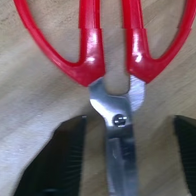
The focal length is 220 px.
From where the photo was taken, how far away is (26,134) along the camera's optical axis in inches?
4.02

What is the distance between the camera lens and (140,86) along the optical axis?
0.101 meters

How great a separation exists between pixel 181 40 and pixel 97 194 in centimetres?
8.2

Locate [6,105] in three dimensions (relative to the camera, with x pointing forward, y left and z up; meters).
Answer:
(0.101, 0.042, -0.003)

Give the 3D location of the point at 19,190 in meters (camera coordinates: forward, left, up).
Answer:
(0.067, 0.024, -0.028)

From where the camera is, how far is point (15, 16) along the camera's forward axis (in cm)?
9.8

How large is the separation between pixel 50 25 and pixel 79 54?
1.8cm

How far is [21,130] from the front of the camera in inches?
4.01

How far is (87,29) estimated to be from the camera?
0.094m

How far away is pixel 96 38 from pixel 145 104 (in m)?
0.039

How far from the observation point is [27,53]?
9.9 cm

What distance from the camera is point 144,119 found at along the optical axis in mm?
104

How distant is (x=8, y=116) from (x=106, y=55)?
5.3cm

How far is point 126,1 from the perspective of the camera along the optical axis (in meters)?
0.096
